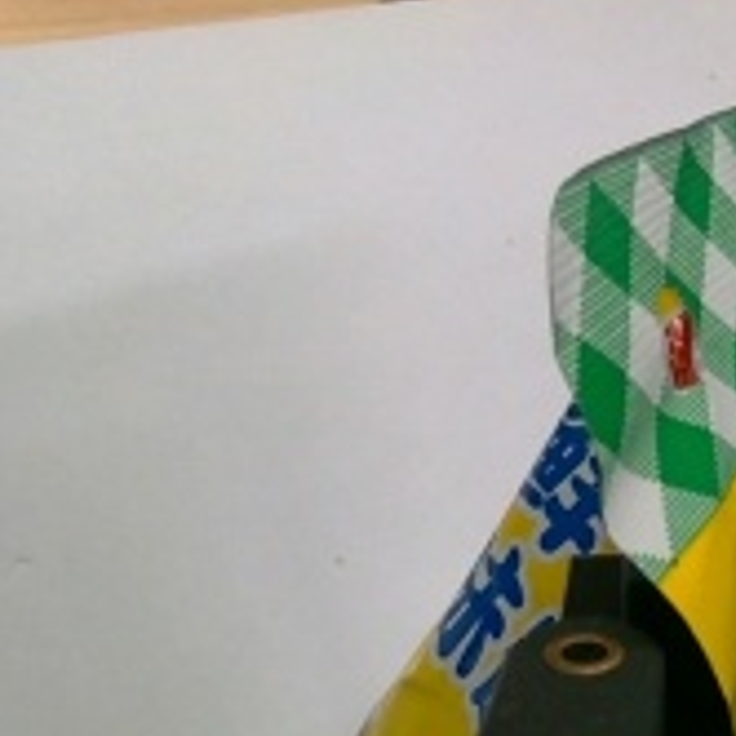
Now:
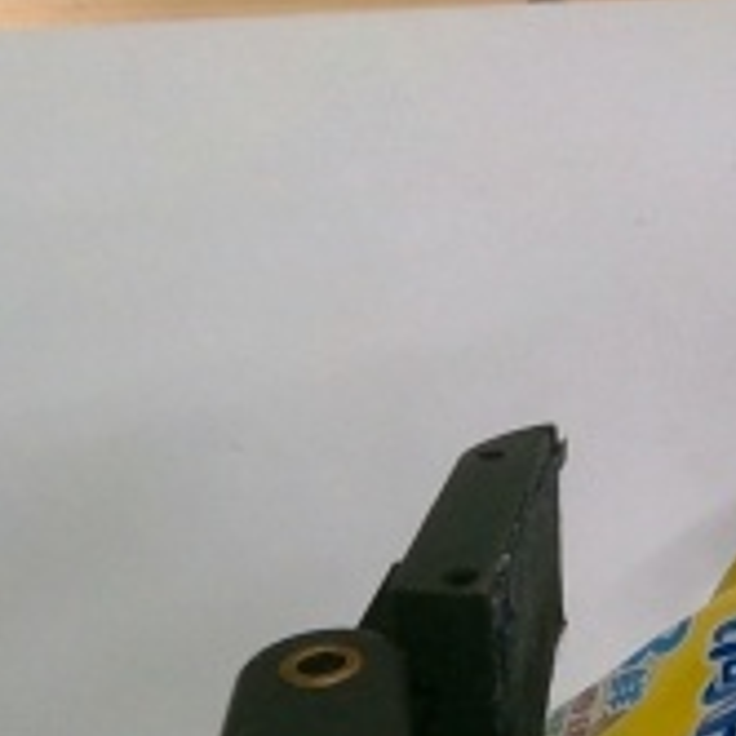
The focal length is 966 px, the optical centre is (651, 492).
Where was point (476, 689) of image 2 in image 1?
on the gripper
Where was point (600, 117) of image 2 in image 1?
[463, 125]
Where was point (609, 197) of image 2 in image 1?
[475, 214]
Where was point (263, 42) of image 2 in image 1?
[55, 67]
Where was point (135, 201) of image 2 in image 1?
out of view
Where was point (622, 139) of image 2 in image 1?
[489, 148]
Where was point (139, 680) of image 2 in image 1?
out of view
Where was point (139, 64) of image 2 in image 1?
out of view
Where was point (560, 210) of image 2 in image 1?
[418, 234]
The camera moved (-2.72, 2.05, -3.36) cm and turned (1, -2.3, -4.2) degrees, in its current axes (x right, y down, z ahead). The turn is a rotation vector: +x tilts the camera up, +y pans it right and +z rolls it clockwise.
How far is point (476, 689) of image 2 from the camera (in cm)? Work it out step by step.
Same point in image 1: it moves with the camera, so can't triangulate
Depth by eye ~ 7.8 cm
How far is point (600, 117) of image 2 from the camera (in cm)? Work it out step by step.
Same point in image 1: (463, 125)
Lens distortion: small
Corrected for the turn = (463, 125) rotated by (-1, 2.3, 4.2) degrees = (530, 135)
Parallax in x = 530 - 600 = -70 px
Pixels from centre = 530 - 651 = -121 px
Depth = (focal length * move right - pixels from centre * move ahead) / parallax = (966 * (-2.72) - (-121) * (-3.36)) / (-70) = (-2627.52 - 406.56) / (-70) = -3034.08 / (-70) = 43.3 cm
